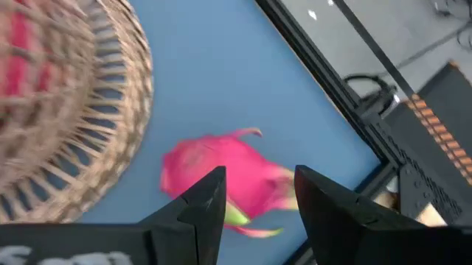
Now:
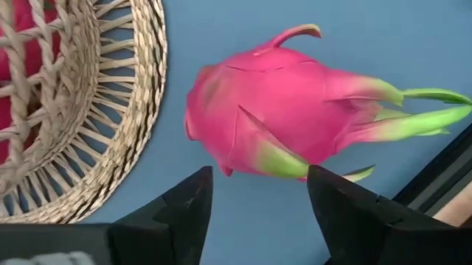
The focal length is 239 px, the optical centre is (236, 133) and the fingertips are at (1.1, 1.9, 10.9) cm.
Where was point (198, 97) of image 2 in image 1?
[179, 163]
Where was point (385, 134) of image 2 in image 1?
[290, 205]
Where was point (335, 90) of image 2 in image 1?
[269, 174]
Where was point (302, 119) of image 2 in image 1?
[248, 188]
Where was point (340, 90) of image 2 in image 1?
[271, 174]
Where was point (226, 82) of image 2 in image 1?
[202, 156]
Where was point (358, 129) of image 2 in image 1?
[277, 200]
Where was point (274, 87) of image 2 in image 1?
[235, 165]
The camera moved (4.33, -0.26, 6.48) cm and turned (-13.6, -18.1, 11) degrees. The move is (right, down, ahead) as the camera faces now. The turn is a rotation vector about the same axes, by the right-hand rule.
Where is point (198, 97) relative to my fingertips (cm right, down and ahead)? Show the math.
Same point in image 1: (179, 163)
Lens distortion: small
With the camera's turn undone = (179, 163) rotated by (13.6, 18.1, -11) degrees = (257, 109)
Disparity in x = 257 − 198 = 59 px
Pixels from centre = 257 − 236 = 21 px
Depth = (focal length × move right − pixels from centre × move ahead) / disparity = (239 × 4.33 − 21 × 6.48) / 59 = (1034.87 − 136.08) / 59 = 898.79 / 59 = 15.2 cm
Right of the camera = (x − centre x) × depth / focal length = (198 − 236) × 15.2 / 239 = -2.4 cm
Down from the camera = (y − centre y) × depth / focal length = (97 − 133) × 15.2 / 239 = -2.3 cm
Offset = (right, down, depth) − fingertips = (-2.4, -2.3, 15.2) − (1.1, 1.9, 10.9) = (-3.5, -4.2, 4.3) cm
Is that point where the fingertips would close? no
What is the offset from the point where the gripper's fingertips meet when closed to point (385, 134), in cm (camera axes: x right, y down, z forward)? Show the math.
Same point in image 1: (290, 205)
Lens distortion: small
With the camera's turn undone = (290, 205) rotated by (13.6, 18.1, -11) degrees = (384, 131)
Disparity in y = 131 − 134 = -3 px, too small to triangulate
Depth ≈ 14.2 cm
Right of the camera = (x − centre x) × depth / focal length = (385 − 236) × 14.2 / 239 = 8.9 cm
Down from the camera = (y − centre y) × depth / focal length = (134 − 133) × 14.2 / 239 = 0.1 cm
Offset = (right, down, depth) − fingertips = (8.9, 0.1, 14.2) − (1.1, 1.9, 10.9) = (7.8, -1.8, 3.3) cm
Is that point where the fingertips would close? no
